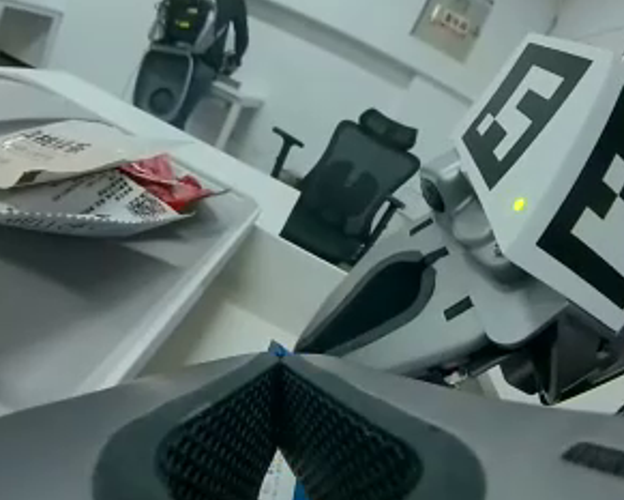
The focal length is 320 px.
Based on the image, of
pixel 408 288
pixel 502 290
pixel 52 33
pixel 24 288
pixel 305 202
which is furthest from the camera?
pixel 52 33

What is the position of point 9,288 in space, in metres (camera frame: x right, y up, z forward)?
(-0.090, -0.015, 0.075)

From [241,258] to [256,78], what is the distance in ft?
8.005

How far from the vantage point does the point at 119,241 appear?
0.393ft

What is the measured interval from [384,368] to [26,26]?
4118 millimetres

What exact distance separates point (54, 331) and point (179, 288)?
0.044 m

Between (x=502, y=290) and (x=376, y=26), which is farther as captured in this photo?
(x=376, y=26)

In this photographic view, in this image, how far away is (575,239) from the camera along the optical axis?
7.7 cm

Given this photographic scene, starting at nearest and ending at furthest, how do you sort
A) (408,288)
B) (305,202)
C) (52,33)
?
1. (408,288)
2. (305,202)
3. (52,33)

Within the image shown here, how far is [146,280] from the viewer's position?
4.42 inches

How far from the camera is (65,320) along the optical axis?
0.080m

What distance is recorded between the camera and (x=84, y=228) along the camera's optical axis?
0.329 ft

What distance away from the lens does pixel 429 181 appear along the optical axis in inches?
5.64

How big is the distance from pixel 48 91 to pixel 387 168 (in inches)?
65.70

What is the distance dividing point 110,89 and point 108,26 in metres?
0.569

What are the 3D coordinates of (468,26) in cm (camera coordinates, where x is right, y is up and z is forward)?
(117.8, 155.1, 189.4)

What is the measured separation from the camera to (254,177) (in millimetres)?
542

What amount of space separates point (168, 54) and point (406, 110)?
1690 millimetres

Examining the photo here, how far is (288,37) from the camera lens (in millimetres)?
2098

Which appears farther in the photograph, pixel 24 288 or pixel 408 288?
pixel 408 288

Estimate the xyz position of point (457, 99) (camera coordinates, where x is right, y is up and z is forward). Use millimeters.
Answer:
(1107, 1074, 2149)

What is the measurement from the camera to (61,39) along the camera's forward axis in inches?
82.53

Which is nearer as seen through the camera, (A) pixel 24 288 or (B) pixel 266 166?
(A) pixel 24 288
